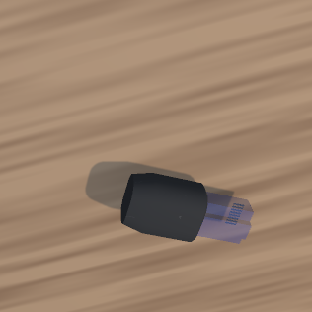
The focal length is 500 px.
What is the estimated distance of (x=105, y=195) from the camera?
0.15 meters

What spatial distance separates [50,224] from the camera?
154 millimetres

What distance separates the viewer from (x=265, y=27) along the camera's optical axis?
0.13m

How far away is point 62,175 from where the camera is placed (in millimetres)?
146

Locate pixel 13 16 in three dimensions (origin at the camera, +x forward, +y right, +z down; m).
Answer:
(0.124, -0.035, -0.034)

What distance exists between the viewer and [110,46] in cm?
13.0

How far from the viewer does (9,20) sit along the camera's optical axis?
125 mm

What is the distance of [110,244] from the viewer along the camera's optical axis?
6.28 inches

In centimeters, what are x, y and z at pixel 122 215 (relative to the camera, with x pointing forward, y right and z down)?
(14.4, -1.0, 1.7)

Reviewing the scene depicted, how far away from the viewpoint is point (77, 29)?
0.13 meters

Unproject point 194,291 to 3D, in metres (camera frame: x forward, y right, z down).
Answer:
(0.172, 0.013, 0.047)

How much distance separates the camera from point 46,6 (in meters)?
0.12
